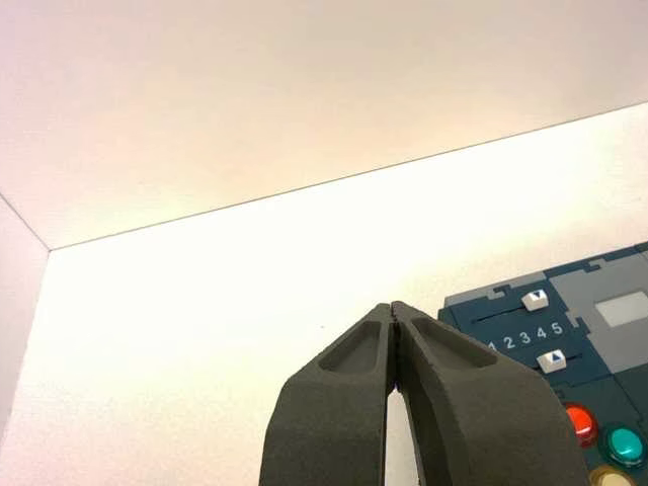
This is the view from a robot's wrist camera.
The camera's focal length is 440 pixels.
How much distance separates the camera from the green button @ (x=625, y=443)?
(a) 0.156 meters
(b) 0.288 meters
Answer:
b
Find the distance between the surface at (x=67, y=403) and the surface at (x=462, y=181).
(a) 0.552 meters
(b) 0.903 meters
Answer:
a
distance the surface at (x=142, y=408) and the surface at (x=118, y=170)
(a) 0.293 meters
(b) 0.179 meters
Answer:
a
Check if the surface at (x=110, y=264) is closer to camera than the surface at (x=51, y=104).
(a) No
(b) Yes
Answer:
a
